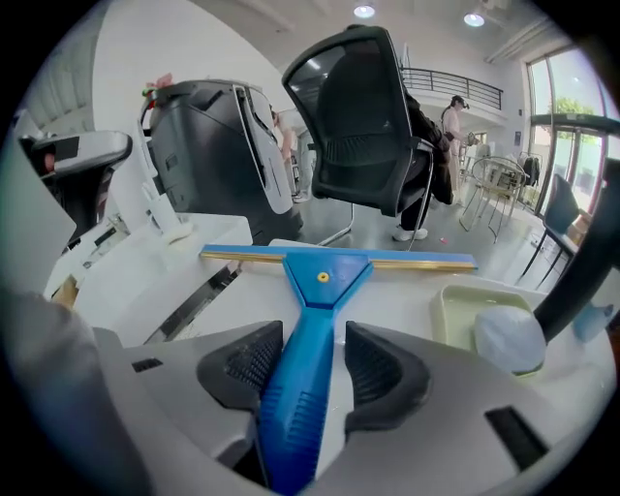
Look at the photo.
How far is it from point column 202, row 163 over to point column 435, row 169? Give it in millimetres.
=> Around 1136 millimetres
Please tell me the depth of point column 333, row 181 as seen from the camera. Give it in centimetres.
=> Around 64.3 centimetres
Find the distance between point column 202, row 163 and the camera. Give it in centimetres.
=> Around 50.4 centimetres
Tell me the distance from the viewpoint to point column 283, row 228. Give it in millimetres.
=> Around 1013 millimetres
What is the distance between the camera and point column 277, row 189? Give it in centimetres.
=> Around 88.6 centimetres
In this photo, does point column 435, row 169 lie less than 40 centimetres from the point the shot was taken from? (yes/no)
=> No
